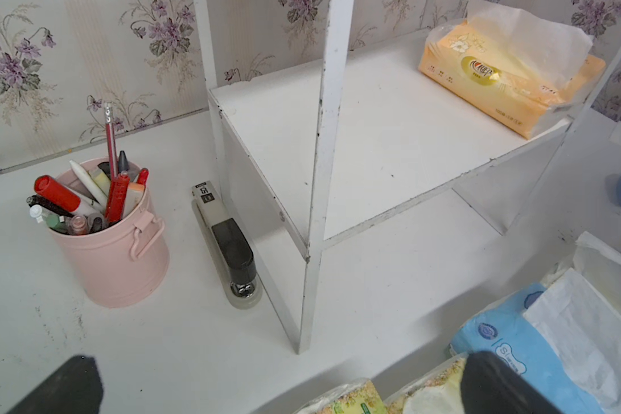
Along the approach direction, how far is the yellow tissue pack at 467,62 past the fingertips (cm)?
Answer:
29.3 cm
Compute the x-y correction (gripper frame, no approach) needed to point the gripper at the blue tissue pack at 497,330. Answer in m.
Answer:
Right 0.183 m / down 0.186 m
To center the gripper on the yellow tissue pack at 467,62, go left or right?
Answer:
Right
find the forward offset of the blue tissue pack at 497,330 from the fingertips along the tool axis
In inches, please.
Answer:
6.5 in
